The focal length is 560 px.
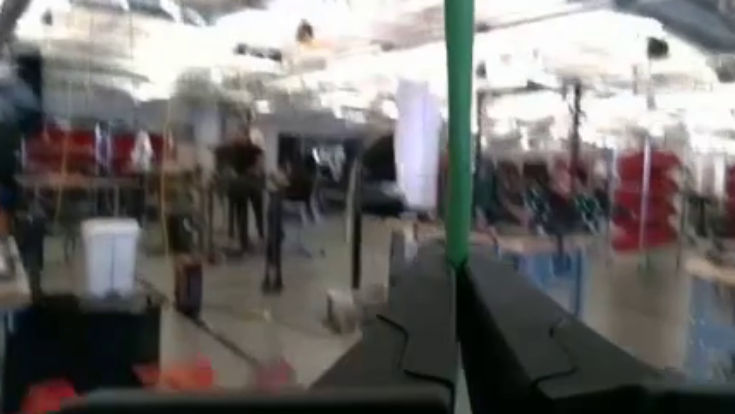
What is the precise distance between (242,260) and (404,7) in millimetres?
2931

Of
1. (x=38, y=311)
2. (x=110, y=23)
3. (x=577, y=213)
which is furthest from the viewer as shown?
(x=110, y=23)

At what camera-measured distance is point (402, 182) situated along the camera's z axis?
4514 mm

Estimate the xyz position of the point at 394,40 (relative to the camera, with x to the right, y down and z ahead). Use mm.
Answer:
(271, -1658, 5472)

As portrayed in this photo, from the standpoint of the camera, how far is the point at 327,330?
4180mm

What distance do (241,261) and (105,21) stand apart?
2468 mm

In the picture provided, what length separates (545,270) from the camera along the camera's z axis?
354.7 cm

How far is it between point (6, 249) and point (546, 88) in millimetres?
4358

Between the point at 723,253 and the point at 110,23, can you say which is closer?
the point at 723,253

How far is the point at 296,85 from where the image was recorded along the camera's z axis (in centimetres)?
545.6

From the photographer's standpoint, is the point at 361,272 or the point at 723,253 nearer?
the point at 723,253

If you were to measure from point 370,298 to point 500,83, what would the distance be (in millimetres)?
2272

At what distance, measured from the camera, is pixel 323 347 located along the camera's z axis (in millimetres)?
3863

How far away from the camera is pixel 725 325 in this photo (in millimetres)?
2606

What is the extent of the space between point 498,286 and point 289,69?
5.599 meters

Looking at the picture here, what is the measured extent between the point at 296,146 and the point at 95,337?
3141 millimetres

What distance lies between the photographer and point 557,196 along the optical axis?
11.907ft

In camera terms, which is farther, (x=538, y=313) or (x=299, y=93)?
(x=299, y=93)

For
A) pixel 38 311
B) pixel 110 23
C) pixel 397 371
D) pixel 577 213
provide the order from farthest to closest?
pixel 110 23
pixel 577 213
pixel 38 311
pixel 397 371

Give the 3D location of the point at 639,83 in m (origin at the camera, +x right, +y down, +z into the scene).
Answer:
(2.560, -1.161, 5.090)

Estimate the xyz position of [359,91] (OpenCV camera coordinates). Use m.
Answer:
(-0.070, -1.149, 5.523)

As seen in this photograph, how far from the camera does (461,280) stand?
88 mm

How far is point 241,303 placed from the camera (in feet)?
15.741
